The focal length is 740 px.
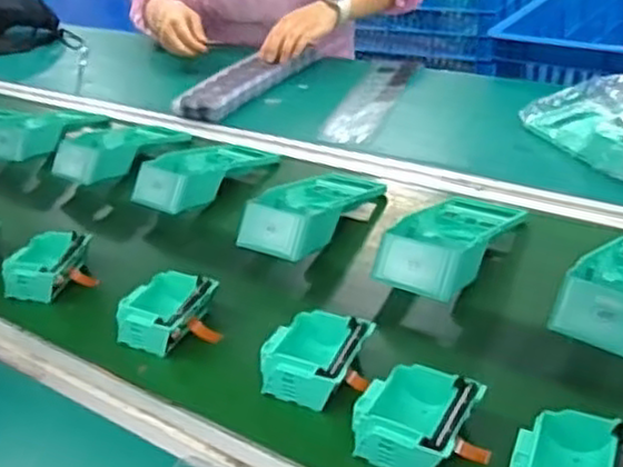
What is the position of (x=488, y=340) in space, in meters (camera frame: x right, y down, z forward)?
(0.150, 0.091, 0.637)

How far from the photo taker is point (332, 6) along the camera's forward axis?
121.6cm

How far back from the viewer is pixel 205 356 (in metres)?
0.67

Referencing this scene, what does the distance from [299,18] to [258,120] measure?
8.29 inches

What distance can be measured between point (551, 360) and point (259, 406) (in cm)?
23.8

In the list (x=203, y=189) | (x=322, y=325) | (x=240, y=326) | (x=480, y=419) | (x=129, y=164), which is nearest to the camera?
(x=480, y=419)

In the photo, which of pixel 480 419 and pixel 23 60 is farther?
pixel 23 60

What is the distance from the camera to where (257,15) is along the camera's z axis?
134.4cm

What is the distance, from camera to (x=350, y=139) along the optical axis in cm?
99.4

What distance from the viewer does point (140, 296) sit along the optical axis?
27.53 inches

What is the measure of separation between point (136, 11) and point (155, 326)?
3.122 ft

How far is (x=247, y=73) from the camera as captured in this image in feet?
3.85

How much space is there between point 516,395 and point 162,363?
0.983ft

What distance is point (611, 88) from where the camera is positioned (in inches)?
36.23

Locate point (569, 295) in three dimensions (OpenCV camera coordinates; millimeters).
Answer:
(206, 49, 608)

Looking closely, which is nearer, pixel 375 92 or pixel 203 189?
pixel 203 189

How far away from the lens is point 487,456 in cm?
53.0

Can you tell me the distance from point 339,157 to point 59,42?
870mm

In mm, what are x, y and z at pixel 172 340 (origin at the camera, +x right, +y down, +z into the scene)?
(-126, 98, 674)

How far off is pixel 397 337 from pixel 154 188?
36.3cm

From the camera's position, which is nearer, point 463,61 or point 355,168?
point 355,168

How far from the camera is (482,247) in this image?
681 millimetres

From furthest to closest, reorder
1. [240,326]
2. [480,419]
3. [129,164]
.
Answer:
[129,164]
[240,326]
[480,419]
